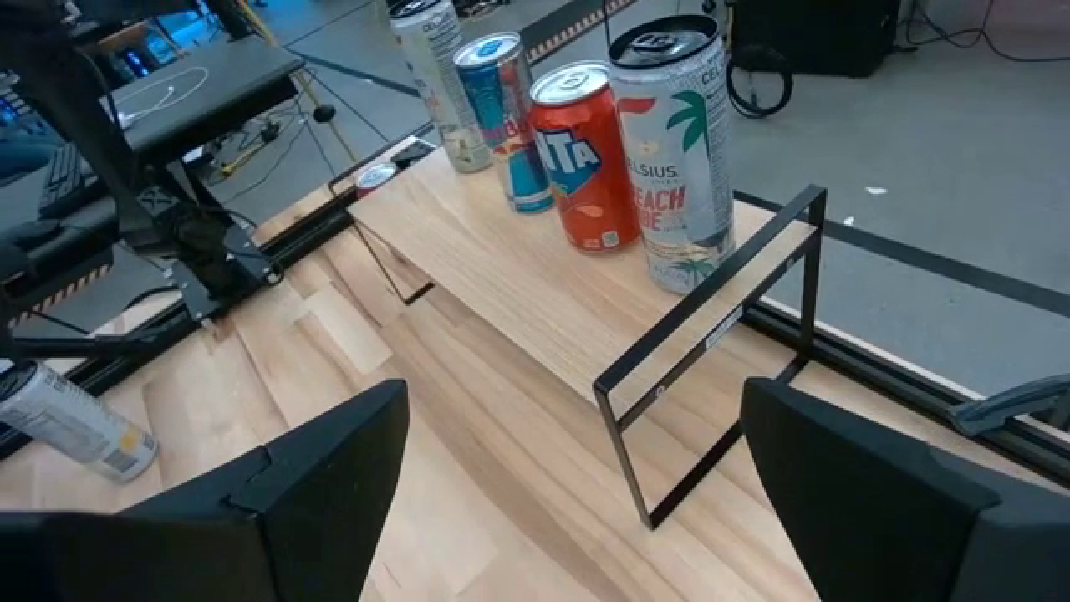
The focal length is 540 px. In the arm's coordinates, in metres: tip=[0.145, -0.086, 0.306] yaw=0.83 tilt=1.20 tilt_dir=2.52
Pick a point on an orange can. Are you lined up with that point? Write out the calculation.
Orange can: at (574, 107)
Where the gripper would land if lowered vertically: below the picture
Offset right in the picture ≈ 0.001 m
Offset up in the picture ≈ 0.251 m
Picture right, in the arm's axes = (cos(yaw), sin(yaw)) = (cos(0.83), sin(0.83)) = (0.675, 0.738)
Picture up, in the arm's axes = (-sin(yaw), cos(yaw)) = (-0.738, 0.675)
Move = offset right · picture right + offset up · picture up = 0.001 · (0.675, 0.738) + 0.251 · (-0.738, 0.675) = (-0.185, 0.170) m
Goal = tip + move = (0.145, -0.086) + (-0.185, 0.170) = (-0.040, 0.084) m
Length of the move = √((-0.185)² + 0.170²) = 0.251 m
Lined up (within 0.02 m)? 0.251 ≥ 0.02, so no
